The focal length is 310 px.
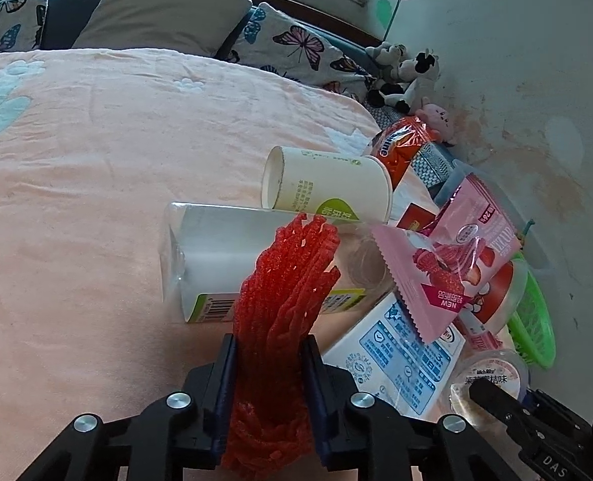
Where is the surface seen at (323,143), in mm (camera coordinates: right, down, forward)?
(34, -118, 362)

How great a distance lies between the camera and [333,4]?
1526 mm

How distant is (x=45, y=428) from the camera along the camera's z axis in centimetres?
8.3

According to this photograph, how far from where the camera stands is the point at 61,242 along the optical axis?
0.475ft

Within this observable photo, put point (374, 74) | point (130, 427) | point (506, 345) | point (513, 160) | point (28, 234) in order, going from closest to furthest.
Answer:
point (130, 427), point (28, 234), point (506, 345), point (513, 160), point (374, 74)

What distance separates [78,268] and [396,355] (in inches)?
7.08

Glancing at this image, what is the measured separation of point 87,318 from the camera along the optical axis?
127 mm

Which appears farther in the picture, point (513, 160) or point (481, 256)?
point (513, 160)

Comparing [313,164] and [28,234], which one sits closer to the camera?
[28,234]

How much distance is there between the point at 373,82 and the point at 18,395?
1.478 metres

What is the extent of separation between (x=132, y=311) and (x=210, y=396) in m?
0.090

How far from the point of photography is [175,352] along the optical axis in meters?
0.138

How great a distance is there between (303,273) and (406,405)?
0.087m

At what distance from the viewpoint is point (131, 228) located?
173mm

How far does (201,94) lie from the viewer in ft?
1.080

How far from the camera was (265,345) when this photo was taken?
104 mm

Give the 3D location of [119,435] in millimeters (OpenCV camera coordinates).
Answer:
(-46, 51, 60)

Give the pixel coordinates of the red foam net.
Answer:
[282,286]

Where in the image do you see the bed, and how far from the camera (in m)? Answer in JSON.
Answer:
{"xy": [42, 226], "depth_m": 0.144}
